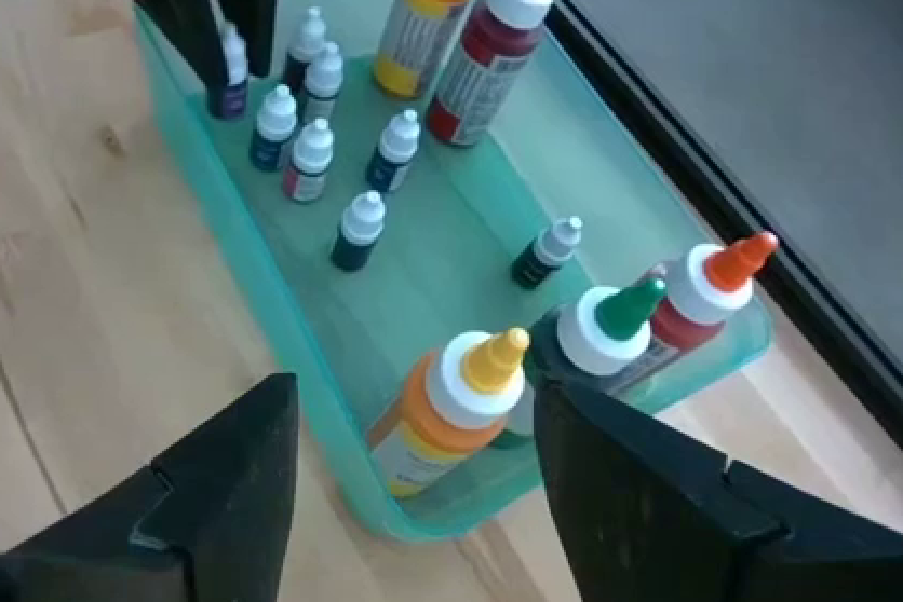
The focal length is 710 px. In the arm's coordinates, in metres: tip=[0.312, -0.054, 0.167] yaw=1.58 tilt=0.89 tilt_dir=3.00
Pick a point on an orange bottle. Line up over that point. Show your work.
Orange bottle: pixel (461, 408)
Where the gripper would land: (312, 577)
Offset right in the picture: about 0.031 m
Offset up in the picture: about 0.034 m
Picture right, in the arm's axes = (cos(yaw), sin(yaw)) = (cos(1.58), sin(1.58)) = (-0.009, 1.000)
Picture up, in the arm's axes = (-sin(yaw), cos(yaw)) = (-1.000, -0.009)
Move = offset right * picture right + offset up * picture up = 0.031 * (-0.009, 1.000) + 0.034 * (-1.000, -0.009) = (-0.034, 0.031) m
New position = tip + move = (0.312, -0.054) + (-0.034, 0.031) = (0.278, -0.023) m
Length of the move = sqrt((-0.034)^2 + 0.031^2) = 0.046 m
Already lined up (within 0.02 m)? 0.046 >= 0.02, so no
